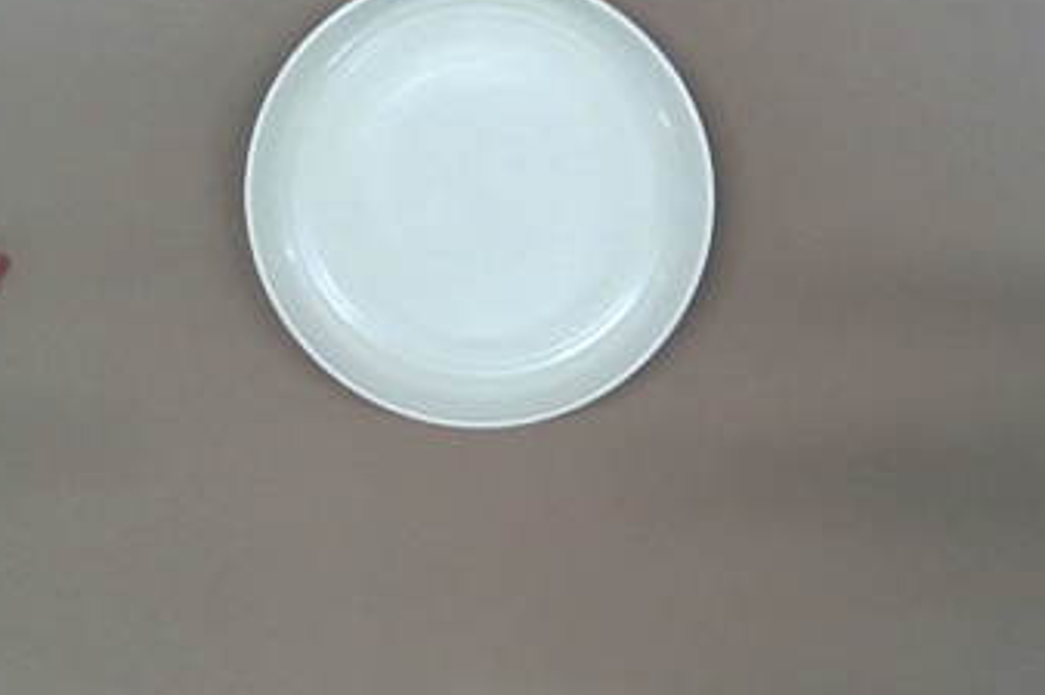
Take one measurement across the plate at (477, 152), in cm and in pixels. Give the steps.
Real size ≈ 19.8 cm
Edges: (245, 197), (712, 197)
Size in pixels = 712 - 245 = 467 px
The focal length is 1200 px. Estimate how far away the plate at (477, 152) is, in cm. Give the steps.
Distance = focal length * real size / size in pixels = 1200 * 19.8 / 467 = 50.9 cm
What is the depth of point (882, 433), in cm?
55.9
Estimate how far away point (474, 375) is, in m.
0.543
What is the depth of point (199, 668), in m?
0.591
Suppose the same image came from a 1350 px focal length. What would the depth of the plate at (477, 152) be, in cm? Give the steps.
Distance = focal length * real size / size in pixels = 1350 * 19.8 / 467 = 57.2 cm
